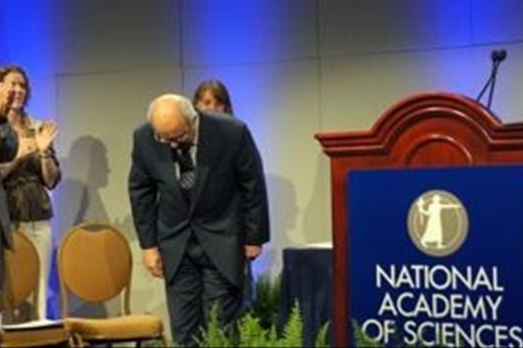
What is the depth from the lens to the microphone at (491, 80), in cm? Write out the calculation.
Edges: (505, 49), (486, 108)
Physical size across the line of sight ≈ 25.6 cm
Apparent size = √((505 − 486)² + (108 − 49)²) = 62 px
Focal length ≈ 1060 px
Distance = focal length × physical size ÷ apparent size = 1060 × 25.6 ÷ 62 = 437.7 cm
